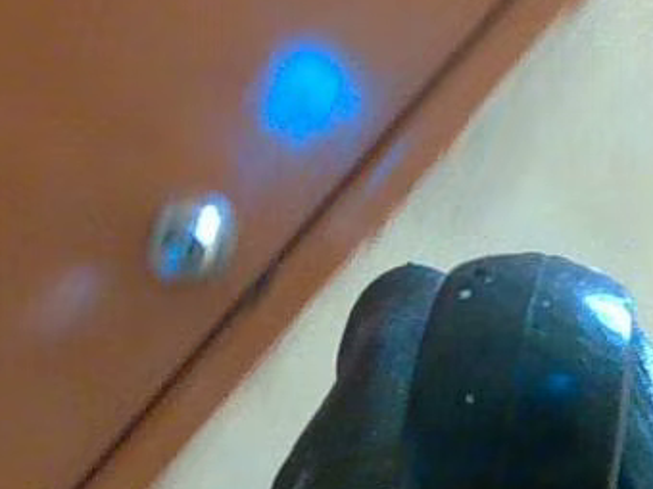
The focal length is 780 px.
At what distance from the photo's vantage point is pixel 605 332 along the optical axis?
0.06m

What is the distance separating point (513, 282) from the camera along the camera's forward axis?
66 millimetres

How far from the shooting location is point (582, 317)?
0.06 m

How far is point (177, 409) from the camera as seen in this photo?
0.57m

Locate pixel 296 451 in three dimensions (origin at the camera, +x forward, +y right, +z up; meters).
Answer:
(0.072, -0.003, -0.019)

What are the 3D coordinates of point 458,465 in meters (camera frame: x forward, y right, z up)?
(0.058, 0.010, -0.017)

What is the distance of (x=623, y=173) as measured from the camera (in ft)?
1.98

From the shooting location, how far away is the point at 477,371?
5.9cm

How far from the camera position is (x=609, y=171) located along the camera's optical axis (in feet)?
1.98

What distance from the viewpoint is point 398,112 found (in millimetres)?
575

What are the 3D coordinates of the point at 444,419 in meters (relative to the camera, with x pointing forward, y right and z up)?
(0.059, 0.009, -0.013)

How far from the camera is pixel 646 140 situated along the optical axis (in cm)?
60.6
